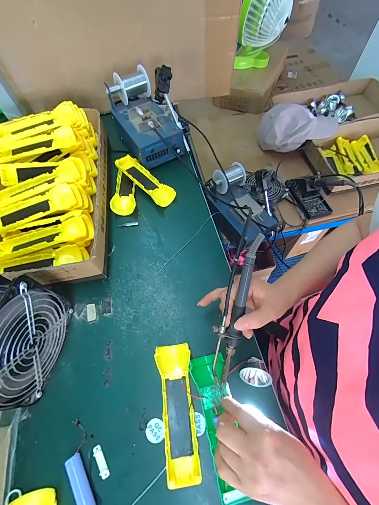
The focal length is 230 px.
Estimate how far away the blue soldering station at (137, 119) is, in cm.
54.6
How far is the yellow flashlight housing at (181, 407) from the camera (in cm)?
32.9
